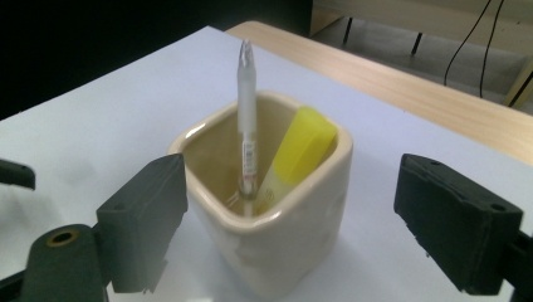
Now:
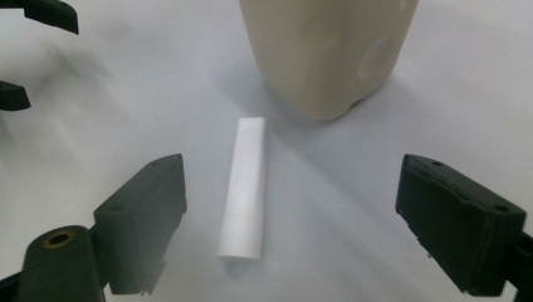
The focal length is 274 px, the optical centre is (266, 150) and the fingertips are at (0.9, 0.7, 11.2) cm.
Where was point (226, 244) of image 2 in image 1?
out of view
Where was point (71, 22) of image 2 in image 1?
[28, 181]
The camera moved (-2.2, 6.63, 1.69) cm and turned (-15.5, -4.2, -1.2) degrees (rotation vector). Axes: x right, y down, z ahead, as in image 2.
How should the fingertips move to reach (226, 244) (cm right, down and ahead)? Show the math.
In image 1: out of view, so can't triangulate
Depth by eye ≈ 14.2 cm
Right of the camera = (x - centre x) * depth / focal length = (226 - 266) * 14.2 / 274 = -2.1 cm
Down from the camera = (y - centre y) * depth / focal length = (244 - 150) * 14.2 / 274 = 4.9 cm
From the fingertips = (right, down, depth) - fingertips = (-2.1, 4.9, 14.2) - (0.9, 0.7, 11.2) = (-3.0, 4.2, 3.0) cm
Is that point where the fingertips would close? no
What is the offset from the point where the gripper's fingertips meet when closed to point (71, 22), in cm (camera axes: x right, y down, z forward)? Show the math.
In image 1: (28, 181)
Lens distortion: small
Corrected for the turn = (28, 181) rotated by (15.5, 4.2, 1.2) degrees = (60, 102)
Parallax in y = 102 - 22 = 80 px
Pixels from centre = 102 - 150 = -48 px
Depth = (focal length * move down - pixels from centre * move ahead) / parallax = (274 * 6.63 - (-48) * 1.69) / 80 = (1816.62 - (-81.12)) / 80 = 1897.74 / 80 = 23.7 cm
Right of the camera ≈ -17.0 cm
Down from the camera ≈ -11.3 cm
From the fingertips = (right, down, depth) - fingertips = (-17.0, -11.3, 23.7) - (0.9, 0.7, 11.2) = (-17.9, -12.0, 12.5) cm
Is that point where the fingertips would close? no
